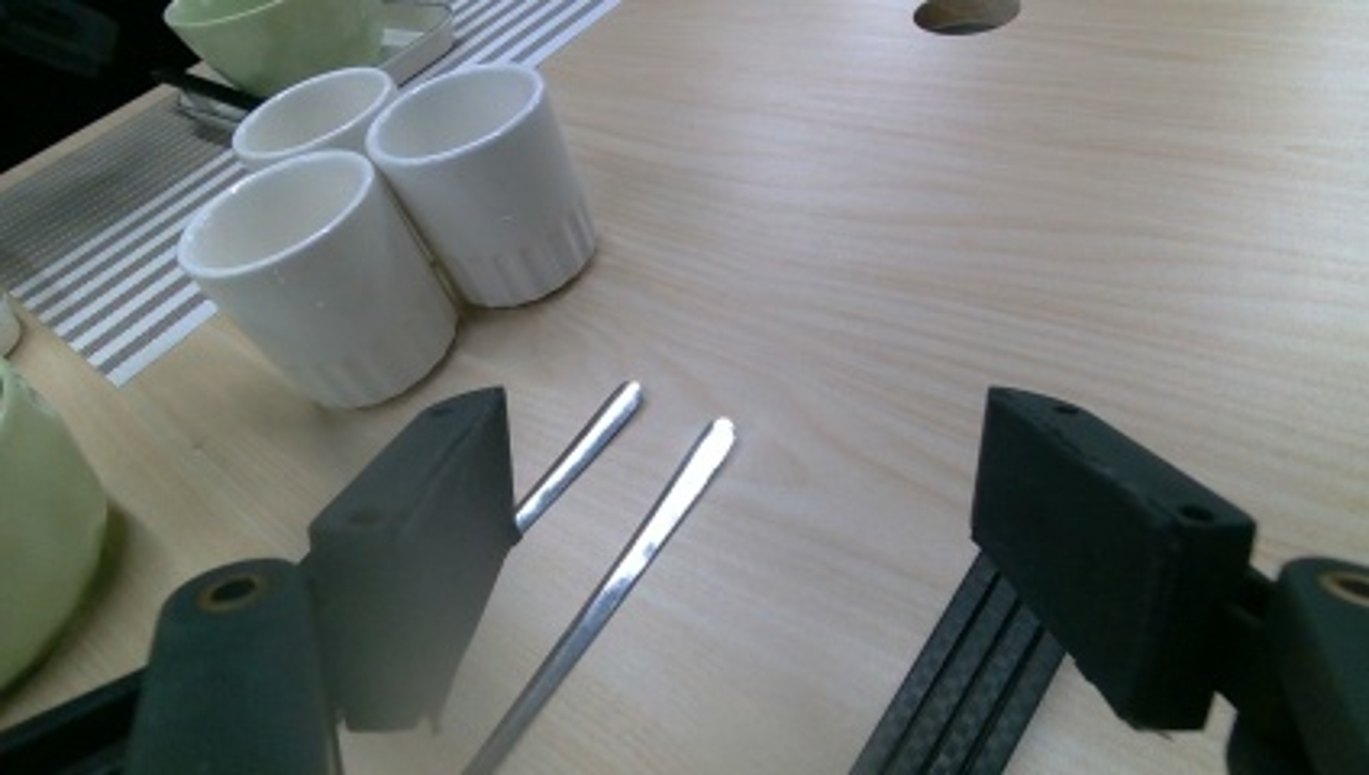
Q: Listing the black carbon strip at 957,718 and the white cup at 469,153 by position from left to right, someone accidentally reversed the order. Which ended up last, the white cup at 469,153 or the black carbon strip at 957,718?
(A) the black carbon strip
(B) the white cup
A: (B)
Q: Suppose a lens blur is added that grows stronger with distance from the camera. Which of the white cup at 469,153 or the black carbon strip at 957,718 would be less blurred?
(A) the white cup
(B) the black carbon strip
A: (B)
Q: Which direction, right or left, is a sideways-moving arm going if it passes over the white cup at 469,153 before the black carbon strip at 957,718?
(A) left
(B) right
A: (B)
